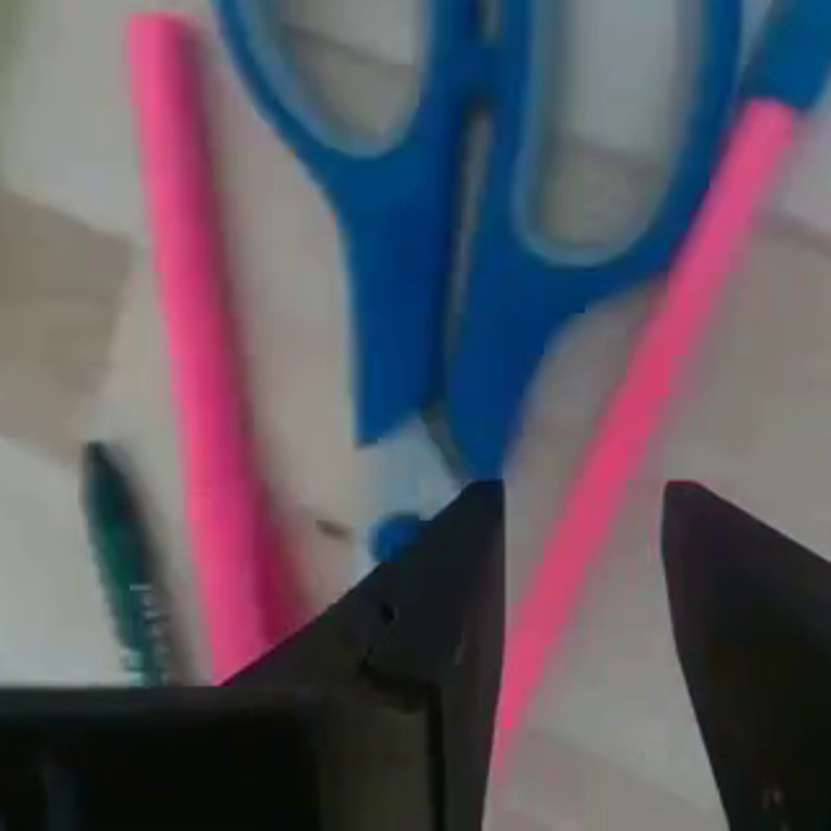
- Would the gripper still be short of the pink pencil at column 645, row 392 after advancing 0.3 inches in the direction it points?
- yes
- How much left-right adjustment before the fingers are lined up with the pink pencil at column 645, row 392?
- 0.010 meters right
